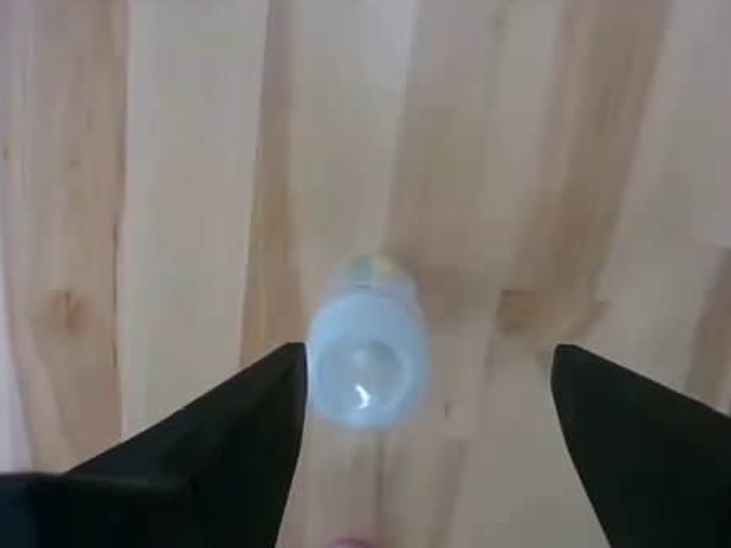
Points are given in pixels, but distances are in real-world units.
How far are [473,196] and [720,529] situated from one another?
0.432 ft

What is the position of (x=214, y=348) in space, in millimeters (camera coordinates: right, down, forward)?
(-56, 27, 195)

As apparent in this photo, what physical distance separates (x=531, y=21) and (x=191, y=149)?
4.62 inches

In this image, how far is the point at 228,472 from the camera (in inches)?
2.66

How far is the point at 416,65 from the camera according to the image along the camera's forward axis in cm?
16.7

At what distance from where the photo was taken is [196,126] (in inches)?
6.86

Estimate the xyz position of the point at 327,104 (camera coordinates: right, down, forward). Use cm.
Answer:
(-1.2, -5.5, 17.1)

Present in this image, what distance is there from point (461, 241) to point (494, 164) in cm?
2.8

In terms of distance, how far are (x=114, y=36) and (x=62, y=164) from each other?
0.046 meters

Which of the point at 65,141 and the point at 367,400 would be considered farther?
the point at 65,141

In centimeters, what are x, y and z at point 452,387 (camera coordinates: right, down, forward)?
(3.3, 4.3, 19.7)

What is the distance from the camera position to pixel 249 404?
0.251 feet

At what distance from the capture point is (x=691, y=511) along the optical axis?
0.064 meters

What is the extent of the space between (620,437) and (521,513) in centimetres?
15.3

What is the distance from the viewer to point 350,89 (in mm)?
170

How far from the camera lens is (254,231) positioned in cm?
18.3

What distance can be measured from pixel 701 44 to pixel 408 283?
0.123 metres

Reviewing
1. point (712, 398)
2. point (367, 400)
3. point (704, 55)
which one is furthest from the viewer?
point (712, 398)

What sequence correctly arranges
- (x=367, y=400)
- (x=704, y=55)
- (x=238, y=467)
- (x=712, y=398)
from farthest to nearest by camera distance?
(x=712, y=398) → (x=704, y=55) → (x=367, y=400) → (x=238, y=467)

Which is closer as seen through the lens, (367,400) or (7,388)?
(367,400)

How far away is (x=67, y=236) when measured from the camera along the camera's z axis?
185 mm

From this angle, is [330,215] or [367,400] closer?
[367,400]

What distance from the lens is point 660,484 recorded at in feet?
0.229
